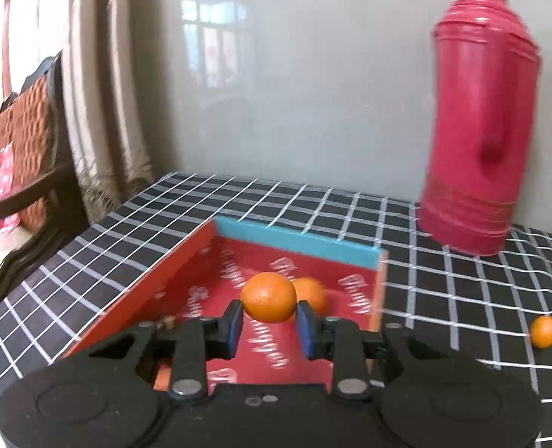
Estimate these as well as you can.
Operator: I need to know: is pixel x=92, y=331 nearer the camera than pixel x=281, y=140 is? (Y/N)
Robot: Y
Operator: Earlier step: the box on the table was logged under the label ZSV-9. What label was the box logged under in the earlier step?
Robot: The box was logged under the label ZSV-9.
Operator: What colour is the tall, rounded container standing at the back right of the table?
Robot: It is a pinkish red.
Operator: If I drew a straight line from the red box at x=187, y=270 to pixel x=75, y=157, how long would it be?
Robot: 50.2 cm
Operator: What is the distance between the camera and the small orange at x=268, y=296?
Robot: 13.3 cm
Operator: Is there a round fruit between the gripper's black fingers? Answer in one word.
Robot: Yes
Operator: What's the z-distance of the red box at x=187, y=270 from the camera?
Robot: 23.7 cm
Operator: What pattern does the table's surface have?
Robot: White grid lines on black
